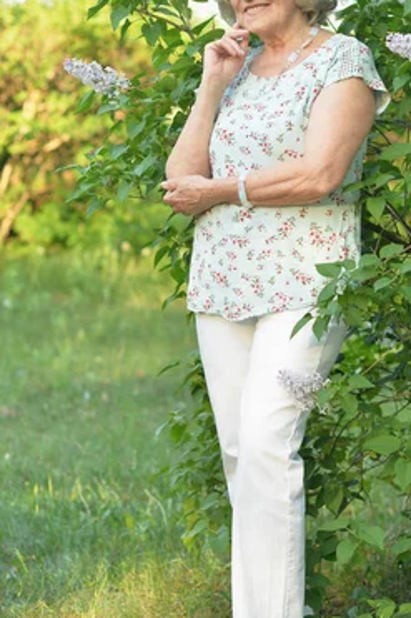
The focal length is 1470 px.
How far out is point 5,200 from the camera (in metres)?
12.4

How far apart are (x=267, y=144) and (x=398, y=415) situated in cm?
82

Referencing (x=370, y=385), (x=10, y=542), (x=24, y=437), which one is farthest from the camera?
(x=24, y=437)

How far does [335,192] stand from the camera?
362 cm

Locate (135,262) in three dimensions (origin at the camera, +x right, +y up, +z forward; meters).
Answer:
(-0.59, 0.39, 12.29)

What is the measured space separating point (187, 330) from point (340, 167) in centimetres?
646

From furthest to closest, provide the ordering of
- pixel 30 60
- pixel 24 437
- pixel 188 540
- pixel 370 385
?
pixel 30 60 → pixel 24 437 → pixel 188 540 → pixel 370 385

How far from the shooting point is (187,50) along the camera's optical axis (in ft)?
13.1

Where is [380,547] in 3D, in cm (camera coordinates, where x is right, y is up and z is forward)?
(42, -57, 354)

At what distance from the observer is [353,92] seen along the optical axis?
3.50 meters

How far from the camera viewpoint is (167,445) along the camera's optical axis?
670cm

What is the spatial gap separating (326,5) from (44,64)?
28.6 ft

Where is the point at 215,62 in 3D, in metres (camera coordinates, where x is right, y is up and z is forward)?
(0.03, 0.63, 3.76)

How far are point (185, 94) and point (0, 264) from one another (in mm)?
8285

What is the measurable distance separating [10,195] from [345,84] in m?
9.15

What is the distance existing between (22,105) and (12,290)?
1.98 m

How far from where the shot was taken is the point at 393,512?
539 cm

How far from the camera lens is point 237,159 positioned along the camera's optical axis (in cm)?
368

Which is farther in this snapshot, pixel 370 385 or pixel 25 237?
pixel 25 237

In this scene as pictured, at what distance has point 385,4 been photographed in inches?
149

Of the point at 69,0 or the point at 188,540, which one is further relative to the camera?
the point at 69,0

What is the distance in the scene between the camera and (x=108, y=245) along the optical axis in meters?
12.4

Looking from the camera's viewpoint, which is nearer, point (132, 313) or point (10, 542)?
point (10, 542)
